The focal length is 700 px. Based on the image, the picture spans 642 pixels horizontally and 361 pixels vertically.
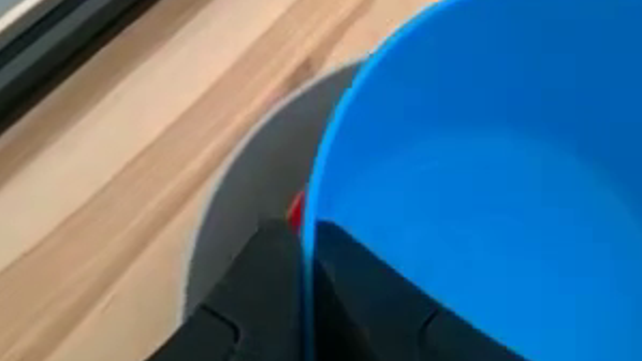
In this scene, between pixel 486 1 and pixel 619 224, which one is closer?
pixel 486 1

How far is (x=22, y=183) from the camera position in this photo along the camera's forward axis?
215 mm

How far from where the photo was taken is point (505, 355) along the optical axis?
0.069 meters

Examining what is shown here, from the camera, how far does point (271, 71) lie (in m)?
0.249

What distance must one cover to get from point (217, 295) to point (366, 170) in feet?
0.209

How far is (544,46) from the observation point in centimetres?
14.1

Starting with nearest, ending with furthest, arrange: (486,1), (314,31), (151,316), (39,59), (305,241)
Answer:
1. (305,241)
2. (486,1)
3. (151,316)
4. (39,59)
5. (314,31)

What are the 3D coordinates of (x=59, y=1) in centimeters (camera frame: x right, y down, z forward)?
(-9.2, -6.3, 23.0)

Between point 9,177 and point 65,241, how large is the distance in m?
0.030

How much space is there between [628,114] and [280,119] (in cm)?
7.4

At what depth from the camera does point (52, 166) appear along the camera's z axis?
21.9cm

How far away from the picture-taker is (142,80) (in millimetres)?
239

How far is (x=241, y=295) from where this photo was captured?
0.258ft

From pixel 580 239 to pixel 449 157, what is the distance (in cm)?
3.2

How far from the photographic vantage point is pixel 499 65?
14.1 cm

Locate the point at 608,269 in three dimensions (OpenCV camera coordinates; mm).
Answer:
(58, 18, 151)

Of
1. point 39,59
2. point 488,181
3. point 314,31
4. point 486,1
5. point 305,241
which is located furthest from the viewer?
point 314,31

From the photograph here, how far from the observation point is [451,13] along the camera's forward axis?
0.125 m

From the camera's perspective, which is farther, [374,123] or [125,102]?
[125,102]

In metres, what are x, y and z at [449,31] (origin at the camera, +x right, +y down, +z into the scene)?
(0.023, -0.027, 0.128)

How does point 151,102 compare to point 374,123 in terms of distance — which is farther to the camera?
point 151,102

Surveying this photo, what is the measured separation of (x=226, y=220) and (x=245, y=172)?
12 mm

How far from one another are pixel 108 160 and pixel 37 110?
0.032m
